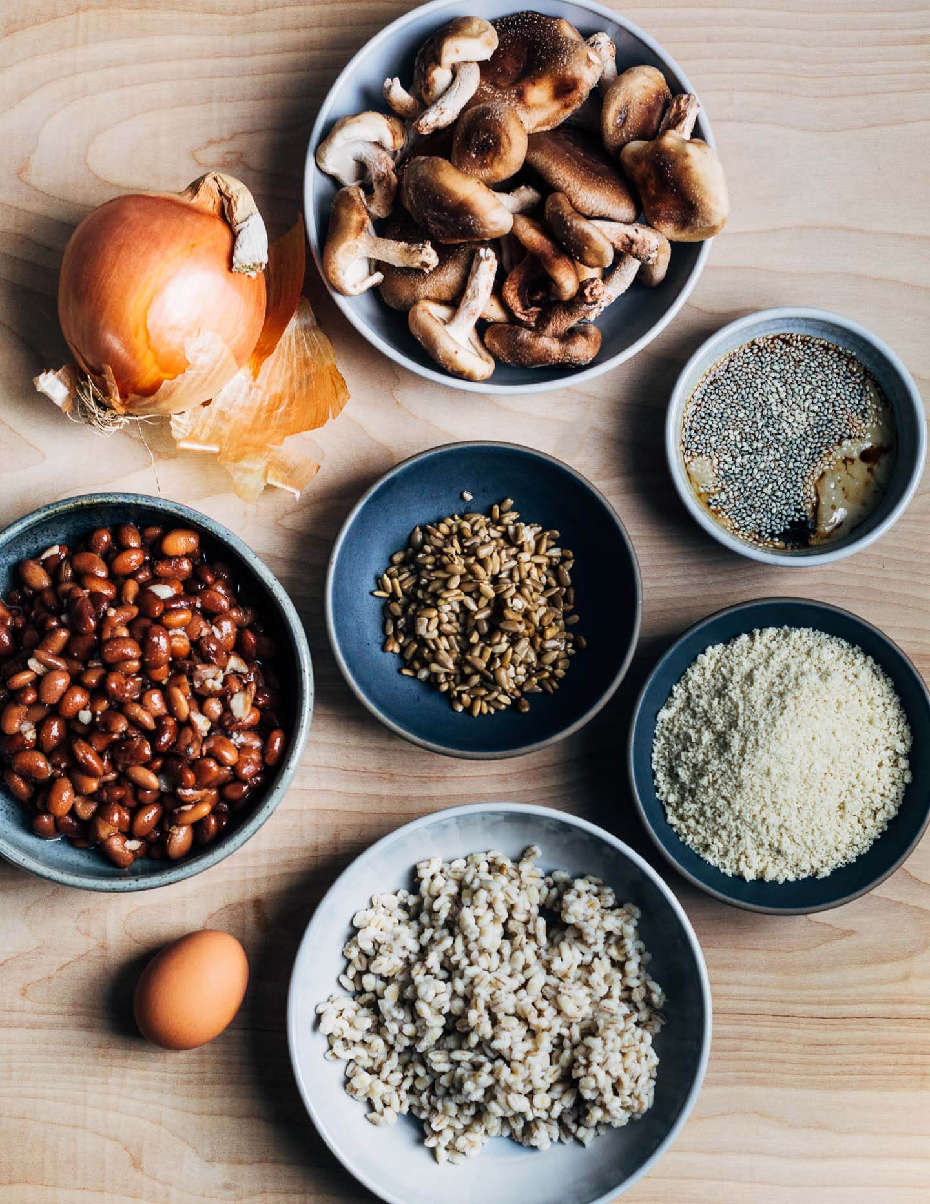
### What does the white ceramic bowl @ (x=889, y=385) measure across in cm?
10.9 centimeters

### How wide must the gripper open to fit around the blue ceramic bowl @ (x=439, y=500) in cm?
13.5 centimeters

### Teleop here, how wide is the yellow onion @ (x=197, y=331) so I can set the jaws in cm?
11.2 centimeters

